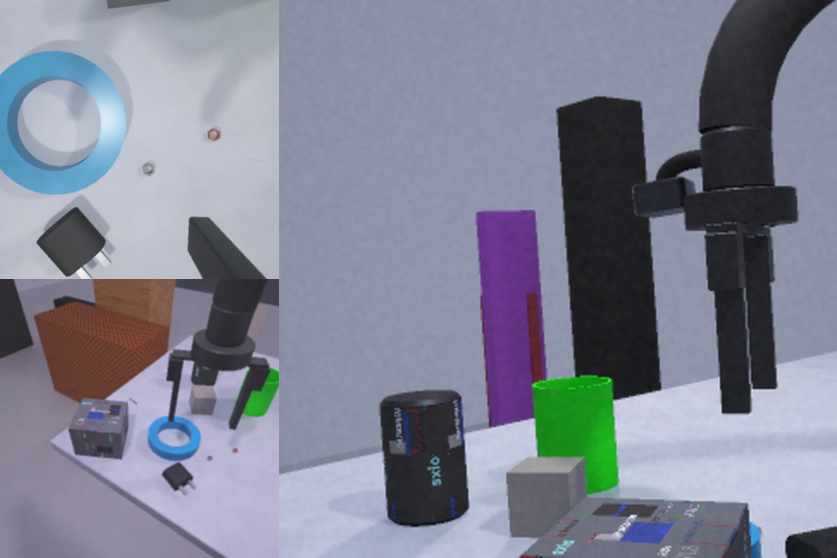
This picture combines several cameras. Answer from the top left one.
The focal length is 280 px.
the point at 134,193 depth (from camera) ... 10 inches
the plug at 73,244 depth (from camera) ... 9 inches
the point at 111,1 depth (from camera) ... 9 inches
the nut at 149,173 depth (from camera) ... 10 inches
the point at 245,251 depth (from camera) ... 10 inches
